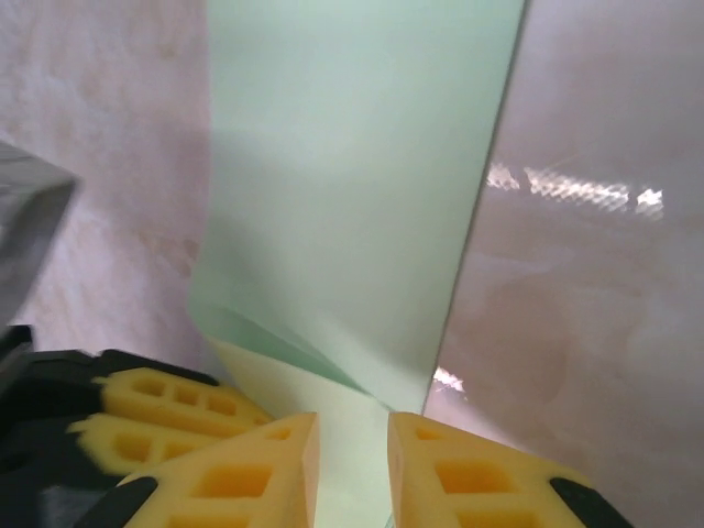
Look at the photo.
The sheet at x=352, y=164 is at a depth of 11 centimetres.
To face the sheet head-on, the hand should translate 0 centimetres left and 5 centimetres up.
